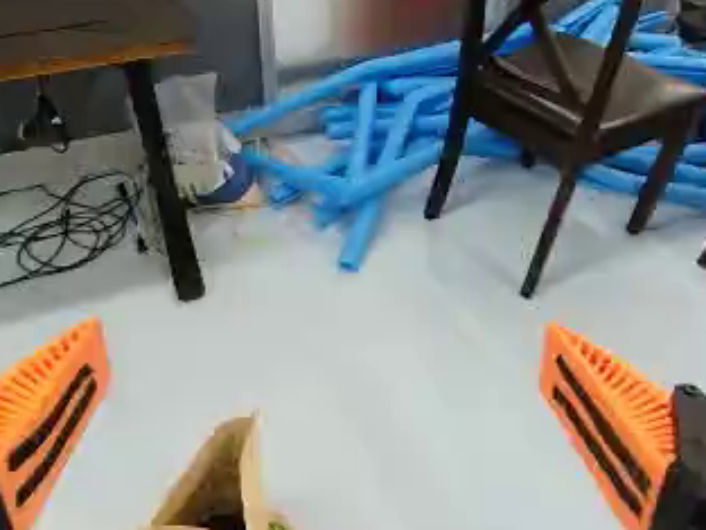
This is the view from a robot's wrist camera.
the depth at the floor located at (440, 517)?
992 mm.
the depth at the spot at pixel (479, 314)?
1319 mm.
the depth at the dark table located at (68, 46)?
841 mm.
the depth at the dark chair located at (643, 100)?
1179 mm.
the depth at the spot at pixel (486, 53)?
1164 mm.
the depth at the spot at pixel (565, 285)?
1399 mm.
